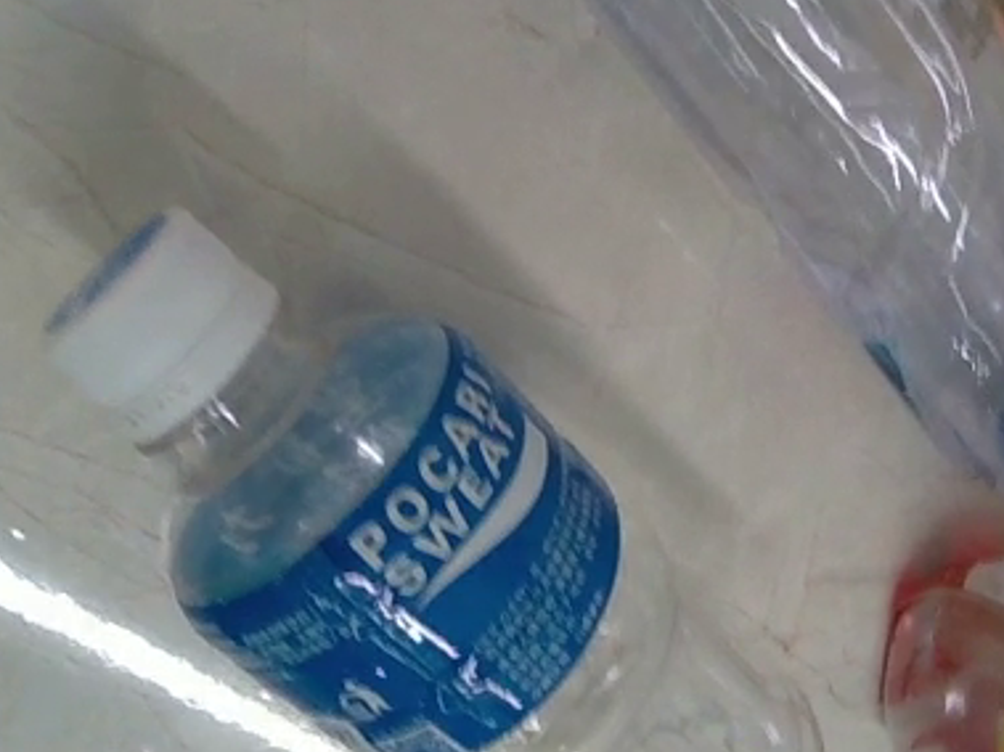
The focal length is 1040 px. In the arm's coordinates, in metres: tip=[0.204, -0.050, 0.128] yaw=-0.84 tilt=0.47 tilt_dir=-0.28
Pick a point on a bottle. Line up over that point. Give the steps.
Bottle: pixel (403, 554)
Where the gripper would land: (316, 494)
Offset right in the image: about 0.010 m
Offset up in the image: about -0.008 m
Image right, in the arm's axes = (cos(yaw), sin(yaw)) = (cos(-0.84), sin(-0.84)) = (0.667, -0.745)
Image up, in the arm's axes = (-sin(yaw), cos(yaw)) = (0.745, 0.667)
Move = offset right * image right + offset up * image up = 0.010 * (0.667, -0.745) + (-0.008) * (0.745, 0.667) = (0.001, -0.013) m
New position = tip + move = (0.204, -0.050) + (0.001, -0.013) = (0.205, -0.063) m
Length of the move = sqrt(0.001^2 + (-0.013)^2) = 0.013 m
Lined up before the move (within 0.02 m)? 0.013 < 0.02, so yes
